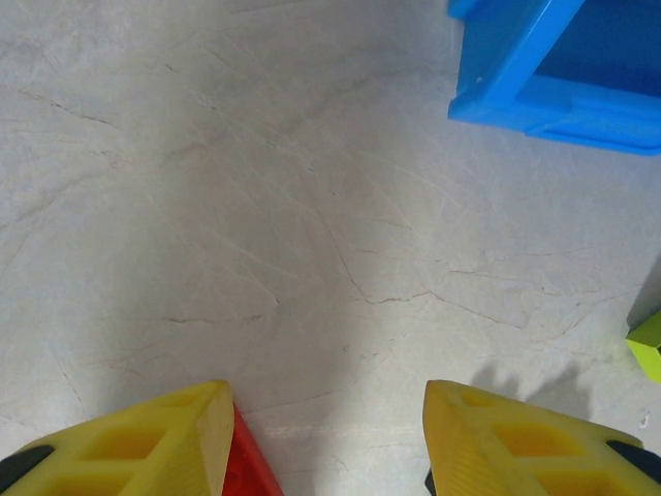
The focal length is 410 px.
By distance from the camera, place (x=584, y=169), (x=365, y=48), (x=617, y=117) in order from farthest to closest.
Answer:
(x=584, y=169), (x=365, y=48), (x=617, y=117)

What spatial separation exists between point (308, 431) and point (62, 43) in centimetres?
22.6

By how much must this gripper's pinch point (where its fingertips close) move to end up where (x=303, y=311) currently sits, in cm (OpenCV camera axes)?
(-1.2, -0.3, 11.9)

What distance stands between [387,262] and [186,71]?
5.47 inches

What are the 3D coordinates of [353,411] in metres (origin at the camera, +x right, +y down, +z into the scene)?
(0.016, 0.088, 0.219)

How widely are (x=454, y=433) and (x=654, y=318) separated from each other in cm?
23.6

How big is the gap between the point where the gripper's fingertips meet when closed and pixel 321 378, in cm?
12.7

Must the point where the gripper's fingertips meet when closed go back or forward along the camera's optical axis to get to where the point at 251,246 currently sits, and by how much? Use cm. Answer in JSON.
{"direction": "forward", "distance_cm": 11.3}

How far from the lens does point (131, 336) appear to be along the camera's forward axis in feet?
0.655

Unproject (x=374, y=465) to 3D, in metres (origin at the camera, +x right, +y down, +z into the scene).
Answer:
(0.028, 0.120, 0.223)

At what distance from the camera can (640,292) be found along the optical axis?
241 millimetres

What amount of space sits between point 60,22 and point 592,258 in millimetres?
304

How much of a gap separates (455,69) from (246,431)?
0.219 metres

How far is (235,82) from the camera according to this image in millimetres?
199

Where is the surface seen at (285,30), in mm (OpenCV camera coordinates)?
(-19, -109, 201)

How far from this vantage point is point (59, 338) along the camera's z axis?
19.5 cm

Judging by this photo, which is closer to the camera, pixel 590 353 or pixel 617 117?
pixel 617 117

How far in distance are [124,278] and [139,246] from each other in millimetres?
17

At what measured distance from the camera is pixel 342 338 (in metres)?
0.215

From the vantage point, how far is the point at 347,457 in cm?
22.0

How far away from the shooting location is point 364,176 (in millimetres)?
212

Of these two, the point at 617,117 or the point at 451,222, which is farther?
the point at 451,222

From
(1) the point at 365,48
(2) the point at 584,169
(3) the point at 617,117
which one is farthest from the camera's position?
(2) the point at 584,169

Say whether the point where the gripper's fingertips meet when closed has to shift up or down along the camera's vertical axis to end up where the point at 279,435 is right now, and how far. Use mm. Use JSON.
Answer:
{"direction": "down", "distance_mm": 63}

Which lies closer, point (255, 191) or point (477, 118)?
point (477, 118)

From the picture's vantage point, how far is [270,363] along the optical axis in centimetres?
21.1

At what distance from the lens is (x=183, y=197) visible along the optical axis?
19.9 centimetres
